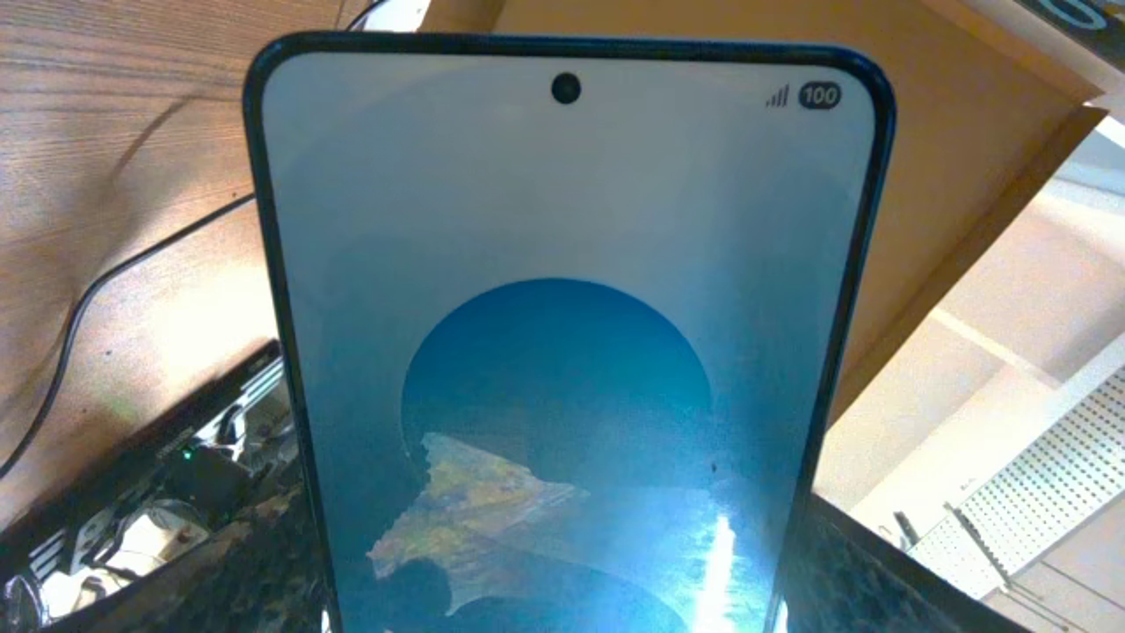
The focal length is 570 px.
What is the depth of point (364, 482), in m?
0.084
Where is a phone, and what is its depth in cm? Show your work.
Pixel: (568, 211)
Edge pixels: (280, 331), (845, 335)
Span in pixels = √((845 − 280)² + (335 − 331)²) = 565 px
Actual span ≈ 7.6 cm
Depth = focal length × actual span ÷ span in pixels = 570 × 7.6 ÷ 565 = 7.7 cm
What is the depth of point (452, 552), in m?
0.088
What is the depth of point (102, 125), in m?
0.281
